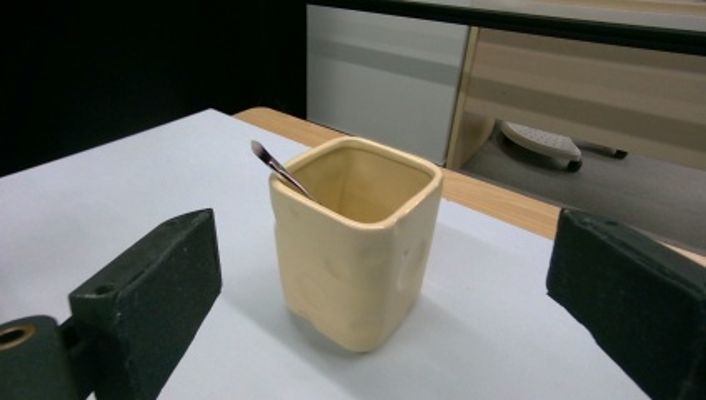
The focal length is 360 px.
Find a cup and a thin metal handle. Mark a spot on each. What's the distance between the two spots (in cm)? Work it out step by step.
Cup: at (353, 242), depth ≈ 17.4 cm
Thin metal handle: at (278, 170), depth ≈ 20.0 cm
Gap in the image plane ≈ 5.5 cm
Depth gap = 20.0 − 17.4 = 2.6 cm
Straight-line distance = √(gap in the image plane² + depth gap²) = √(5.5² + 2.6²) = 6.1 cm
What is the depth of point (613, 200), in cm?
150.4
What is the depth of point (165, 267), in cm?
6.8
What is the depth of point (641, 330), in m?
0.07
